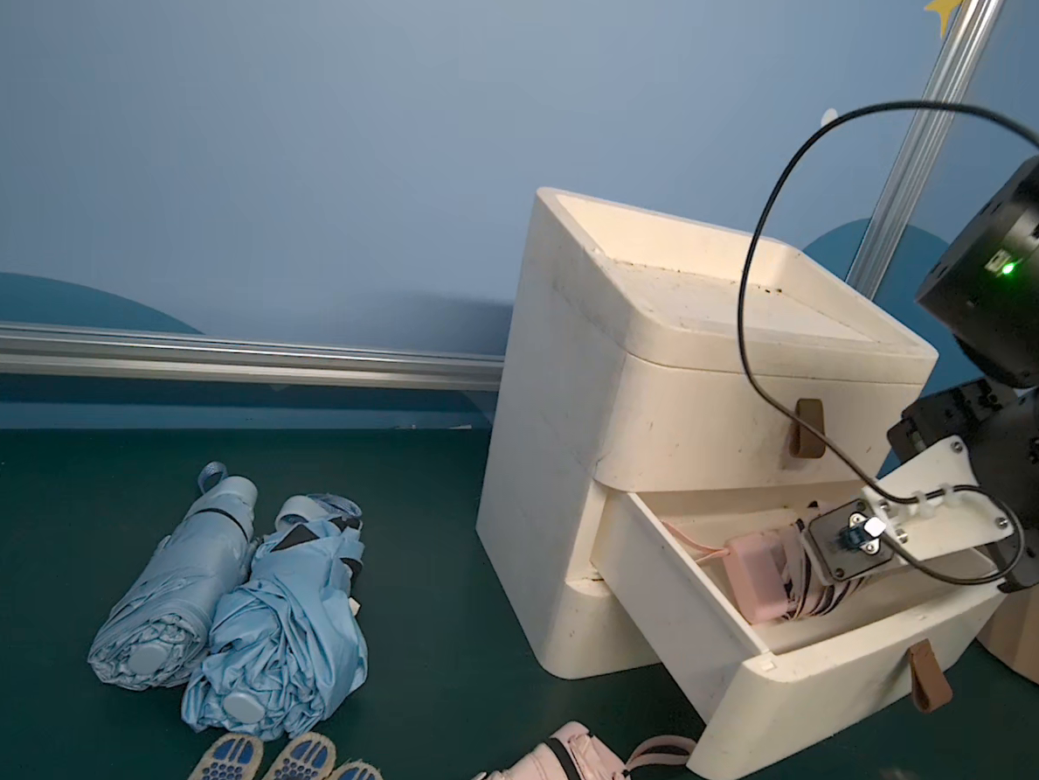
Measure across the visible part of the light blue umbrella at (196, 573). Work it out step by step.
Real span ~ 14.6 cm
Edge pixels: (123, 687), (254, 484)
Apparent span = sqrt((254 - 123)**2 + (687 - 484)**2) = 242 px
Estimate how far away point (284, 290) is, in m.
0.561
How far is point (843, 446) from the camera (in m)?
0.408
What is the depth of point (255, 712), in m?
0.306
